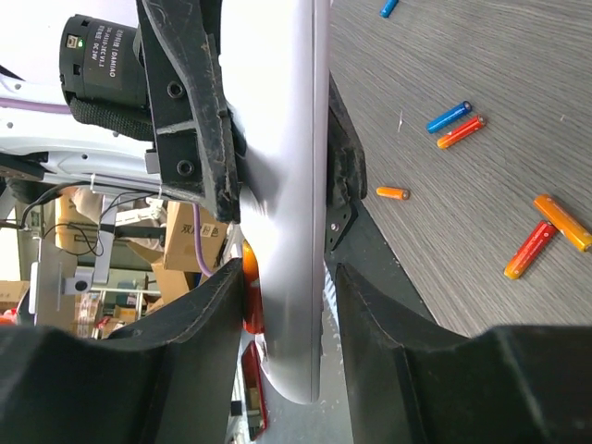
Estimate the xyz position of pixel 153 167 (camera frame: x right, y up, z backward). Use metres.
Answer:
(-0.061, 0.023, -0.153)

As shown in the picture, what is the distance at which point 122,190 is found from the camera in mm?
723

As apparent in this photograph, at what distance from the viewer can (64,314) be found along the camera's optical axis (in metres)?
0.75

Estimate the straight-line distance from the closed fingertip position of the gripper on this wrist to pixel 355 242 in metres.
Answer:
0.29

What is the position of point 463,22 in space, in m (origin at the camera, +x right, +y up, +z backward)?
(0.148, 0.177, -0.319)

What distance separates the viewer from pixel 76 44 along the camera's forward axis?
19.7 centimetres

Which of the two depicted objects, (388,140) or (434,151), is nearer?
(434,151)

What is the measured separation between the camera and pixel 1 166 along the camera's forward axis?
0.36 metres

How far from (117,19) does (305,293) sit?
64.6 cm

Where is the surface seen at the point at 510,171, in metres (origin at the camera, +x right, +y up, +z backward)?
(0.154, 0.036, -0.259)

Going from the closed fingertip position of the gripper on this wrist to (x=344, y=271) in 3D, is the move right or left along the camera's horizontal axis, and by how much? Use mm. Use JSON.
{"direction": "right", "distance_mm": 19}

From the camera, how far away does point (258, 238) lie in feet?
0.33

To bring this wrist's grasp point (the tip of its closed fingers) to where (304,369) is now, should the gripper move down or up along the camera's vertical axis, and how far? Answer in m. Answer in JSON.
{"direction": "down", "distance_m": 0.032}

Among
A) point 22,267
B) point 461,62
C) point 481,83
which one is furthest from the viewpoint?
point 22,267

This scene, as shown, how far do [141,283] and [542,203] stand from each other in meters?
4.62

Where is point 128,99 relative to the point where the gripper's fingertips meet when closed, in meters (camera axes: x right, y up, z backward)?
(-0.095, 0.089, -0.059)

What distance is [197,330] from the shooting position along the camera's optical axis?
0.07 m

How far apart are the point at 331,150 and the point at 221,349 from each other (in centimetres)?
5.8

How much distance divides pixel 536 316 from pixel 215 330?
227 mm

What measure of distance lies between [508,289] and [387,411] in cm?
22.4

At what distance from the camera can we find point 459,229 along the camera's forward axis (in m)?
0.29

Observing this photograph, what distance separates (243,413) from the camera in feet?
2.14

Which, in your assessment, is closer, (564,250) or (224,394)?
(224,394)

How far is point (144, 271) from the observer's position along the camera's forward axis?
438.7 cm

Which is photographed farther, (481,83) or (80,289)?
(80,289)

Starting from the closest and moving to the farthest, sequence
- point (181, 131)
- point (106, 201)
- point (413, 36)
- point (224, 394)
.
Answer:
point (224, 394)
point (181, 131)
point (413, 36)
point (106, 201)

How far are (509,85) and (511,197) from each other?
0.283 feet
